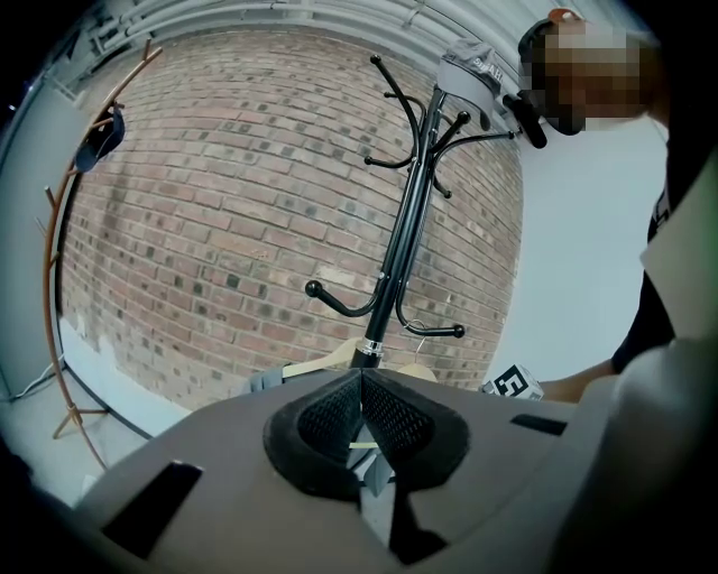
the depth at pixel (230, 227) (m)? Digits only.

0.446

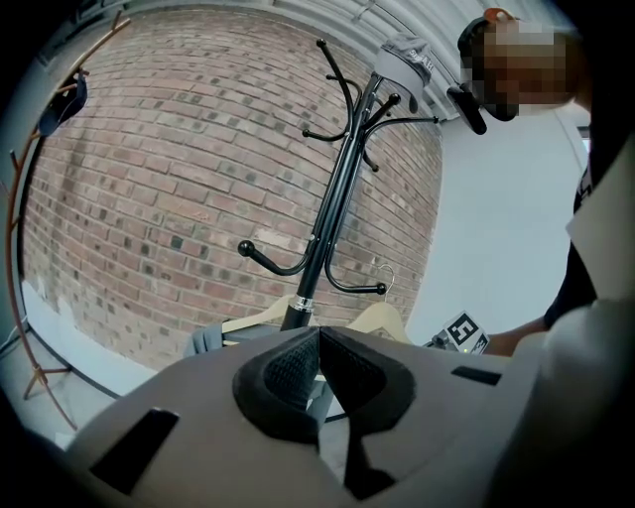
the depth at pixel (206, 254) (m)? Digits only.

0.437

